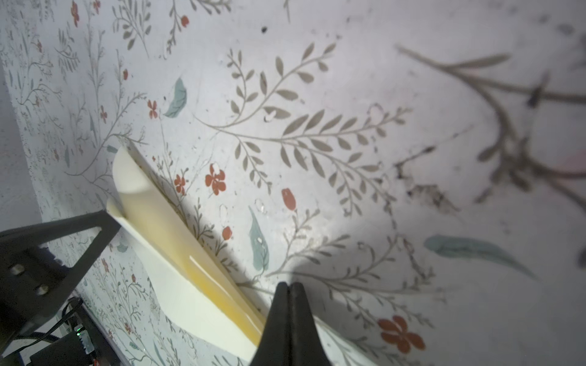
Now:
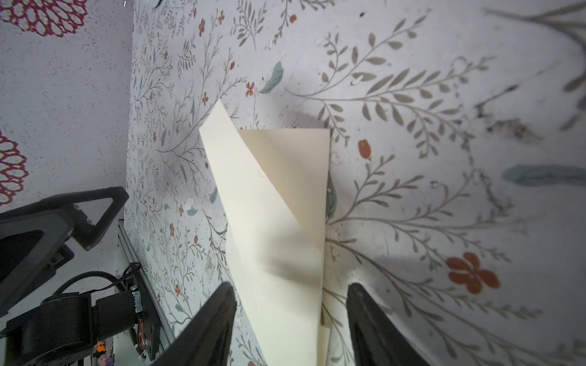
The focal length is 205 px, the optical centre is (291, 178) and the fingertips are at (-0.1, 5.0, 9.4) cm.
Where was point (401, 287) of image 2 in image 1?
[340, 342]
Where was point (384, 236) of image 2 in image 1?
[319, 292]
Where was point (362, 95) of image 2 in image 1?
[278, 135]
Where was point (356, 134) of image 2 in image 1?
[278, 181]
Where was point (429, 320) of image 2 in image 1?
out of view
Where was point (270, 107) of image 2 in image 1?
[180, 136]
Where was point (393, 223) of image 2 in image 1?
[326, 281]
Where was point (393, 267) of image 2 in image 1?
[331, 323]
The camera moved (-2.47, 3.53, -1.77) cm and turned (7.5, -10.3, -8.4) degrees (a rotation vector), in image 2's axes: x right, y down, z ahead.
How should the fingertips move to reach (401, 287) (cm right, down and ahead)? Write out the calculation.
In image 1: (340, 342)
Lens distortion: small
Without the rotation = (340, 342) rotated by (-7.5, 10.3, 8.4) degrees = (358, 413)
Parallax in y = 413 - 287 = 126 px
Pixels from centre = 413 - 178 = 235 px
Depth = (focal length * move down - pixels from centre * move ahead) / parallax = (205 * 3.53 - 235 * (-1.77)) / 126 = (723.65 - (-415.95)) / 126 = 1139.6 / 126 = 9.0 cm
Right of the camera ~ 4.9 cm
Down from the camera ~ 4.5 cm
Offset = (right, down, depth) - fingertips = (4.9, 4.5, 9.0) - (-0.1, 5.0, 9.4) = (5.0, -0.5, -0.4) cm
Between the fingers? maybe
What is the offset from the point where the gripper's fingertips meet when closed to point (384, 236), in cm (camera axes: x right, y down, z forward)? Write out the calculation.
In image 1: (319, 292)
Lens distortion: small
Without the rotation = (319, 292) rotated by (-7.5, 10.3, 8.4) degrees = (341, 342)
Parallax in y = 342 - 236 = 106 px
Pixels from centre = 342 - 178 = 164 px
Depth = (focal length * move down - pixels from centre * move ahead) / parallax = (205 * 3.53 - 164 * (-1.77)) / 106 = (723.65 - (-290.28)) / 106 = 1013.93 / 106 = 9.6 cm
Right of the camera ~ 4.3 cm
Down from the camera ~ 2.5 cm
Offset = (right, down, depth) - fingertips = (4.3, 2.5, 9.6) - (-0.1, 5.0, 9.4) = (4.4, -2.5, 0.2) cm
Between the fingers? no
